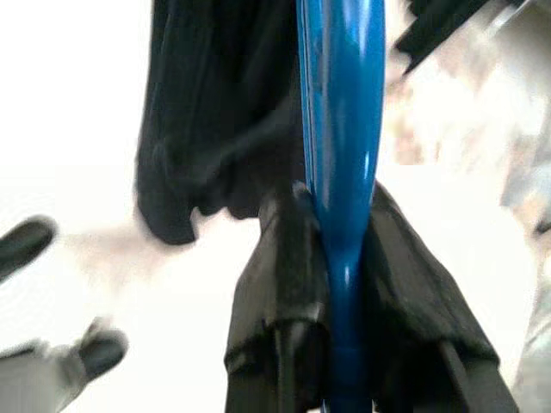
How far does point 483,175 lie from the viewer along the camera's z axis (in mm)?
1041

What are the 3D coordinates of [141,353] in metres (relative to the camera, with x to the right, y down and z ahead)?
(-0.252, 0.286, 0.658)

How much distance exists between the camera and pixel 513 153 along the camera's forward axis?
110.2 centimetres

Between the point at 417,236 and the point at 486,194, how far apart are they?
3.708 feet

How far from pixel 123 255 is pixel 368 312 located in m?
0.725

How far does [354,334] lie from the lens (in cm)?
6.2

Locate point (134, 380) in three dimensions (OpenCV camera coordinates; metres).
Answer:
(-0.258, 0.329, 0.641)

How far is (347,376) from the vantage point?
6.2cm

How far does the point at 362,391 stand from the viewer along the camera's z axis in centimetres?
6.2

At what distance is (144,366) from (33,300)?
237 millimetres

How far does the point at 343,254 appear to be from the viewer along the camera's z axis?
63 millimetres

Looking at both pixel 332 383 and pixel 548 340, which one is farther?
pixel 548 340

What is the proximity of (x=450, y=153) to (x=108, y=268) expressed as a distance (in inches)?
37.78

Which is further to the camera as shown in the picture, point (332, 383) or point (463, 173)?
point (463, 173)

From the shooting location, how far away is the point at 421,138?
1.021 meters

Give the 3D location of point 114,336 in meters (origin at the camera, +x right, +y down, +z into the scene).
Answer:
(-0.301, 0.253, 0.655)

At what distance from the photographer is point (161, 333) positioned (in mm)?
678

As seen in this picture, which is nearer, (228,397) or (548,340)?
(228,397)

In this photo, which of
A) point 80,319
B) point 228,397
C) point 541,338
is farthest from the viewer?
point 541,338

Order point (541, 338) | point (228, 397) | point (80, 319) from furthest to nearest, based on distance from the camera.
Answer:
point (541, 338)
point (80, 319)
point (228, 397)

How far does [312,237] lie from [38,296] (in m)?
0.749

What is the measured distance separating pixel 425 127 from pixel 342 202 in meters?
1.096

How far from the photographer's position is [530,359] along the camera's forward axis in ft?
2.970
